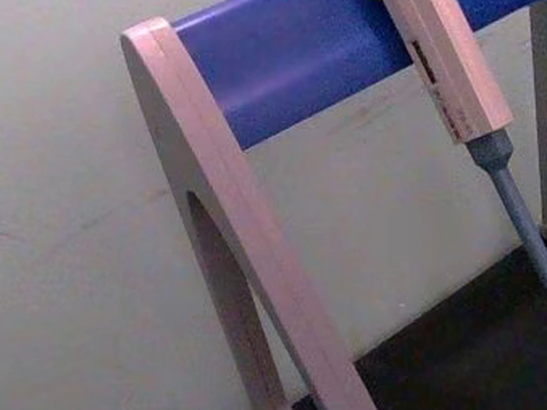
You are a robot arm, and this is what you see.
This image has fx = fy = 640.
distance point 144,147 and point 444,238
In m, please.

Roughly 0.229 meters

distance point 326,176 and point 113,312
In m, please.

Roughly 0.163 meters

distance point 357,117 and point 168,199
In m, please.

Roughly 0.138 meters

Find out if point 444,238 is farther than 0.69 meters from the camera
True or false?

False

